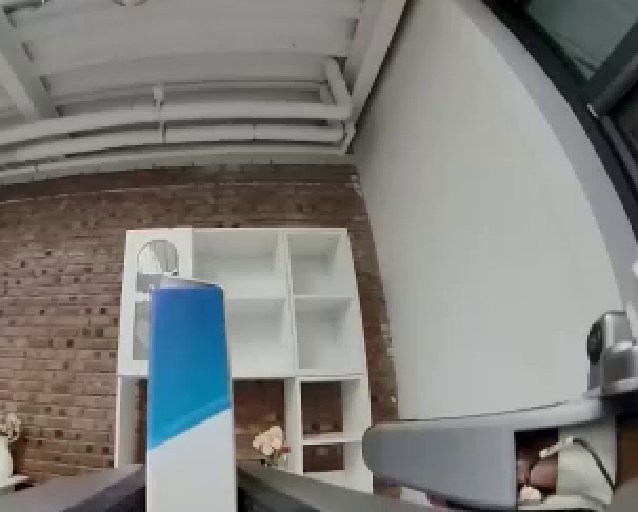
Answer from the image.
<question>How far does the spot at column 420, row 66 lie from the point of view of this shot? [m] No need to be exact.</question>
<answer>1.6</answer>
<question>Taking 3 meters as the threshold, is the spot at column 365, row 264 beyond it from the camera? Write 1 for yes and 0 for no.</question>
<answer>0</answer>
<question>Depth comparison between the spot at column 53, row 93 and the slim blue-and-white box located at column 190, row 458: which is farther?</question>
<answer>spot at column 53, row 93</answer>
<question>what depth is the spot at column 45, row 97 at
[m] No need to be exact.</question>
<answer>1.4</answer>
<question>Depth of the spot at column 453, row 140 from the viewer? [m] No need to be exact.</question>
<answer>1.4</answer>
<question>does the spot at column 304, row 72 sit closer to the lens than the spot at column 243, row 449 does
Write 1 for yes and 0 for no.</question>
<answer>0</answer>
